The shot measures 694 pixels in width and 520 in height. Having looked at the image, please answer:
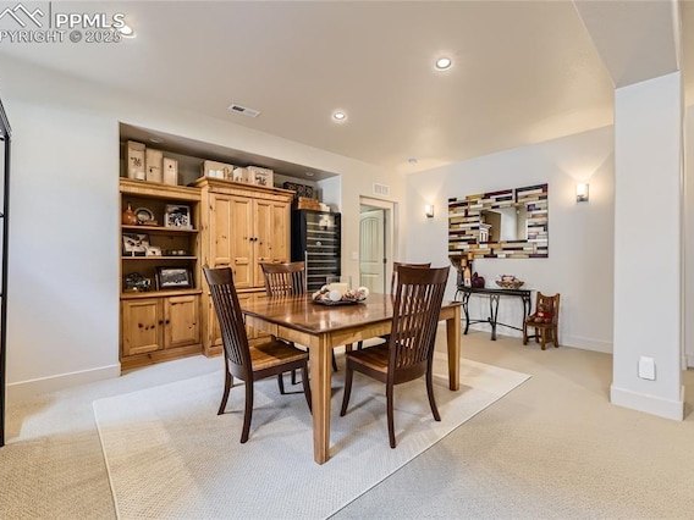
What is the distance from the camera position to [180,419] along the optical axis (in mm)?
2292

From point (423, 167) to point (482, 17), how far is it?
3.52m

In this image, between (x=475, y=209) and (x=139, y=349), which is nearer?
(x=139, y=349)

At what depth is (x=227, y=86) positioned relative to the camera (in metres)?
3.03

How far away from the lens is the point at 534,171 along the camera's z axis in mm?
4341

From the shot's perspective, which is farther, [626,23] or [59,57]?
[59,57]

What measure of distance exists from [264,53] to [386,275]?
4.15 metres

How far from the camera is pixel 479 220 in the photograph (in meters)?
4.87

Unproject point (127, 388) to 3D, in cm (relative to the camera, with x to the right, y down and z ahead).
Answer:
(-181, 107, 289)

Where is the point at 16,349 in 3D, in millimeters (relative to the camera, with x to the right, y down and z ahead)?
(-2586, 705, 2769)

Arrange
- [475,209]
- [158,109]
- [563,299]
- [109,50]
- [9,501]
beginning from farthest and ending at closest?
[475,209]
[563,299]
[158,109]
[109,50]
[9,501]

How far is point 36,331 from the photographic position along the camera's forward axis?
2843 mm

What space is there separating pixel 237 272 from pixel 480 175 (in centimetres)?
368

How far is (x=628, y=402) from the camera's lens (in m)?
2.31

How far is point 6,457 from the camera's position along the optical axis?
74.9 inches

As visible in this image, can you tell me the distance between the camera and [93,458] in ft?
6.21

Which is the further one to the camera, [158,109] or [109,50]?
[158,109]

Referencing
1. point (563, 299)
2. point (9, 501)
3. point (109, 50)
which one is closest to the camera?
point (9, 501)

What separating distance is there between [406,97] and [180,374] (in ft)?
11.0

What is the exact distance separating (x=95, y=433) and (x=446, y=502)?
210cm

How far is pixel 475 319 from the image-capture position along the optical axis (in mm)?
4960

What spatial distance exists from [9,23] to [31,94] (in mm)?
586

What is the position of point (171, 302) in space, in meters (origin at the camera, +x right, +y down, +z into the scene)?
(-1.88, 0.45, 3.71)
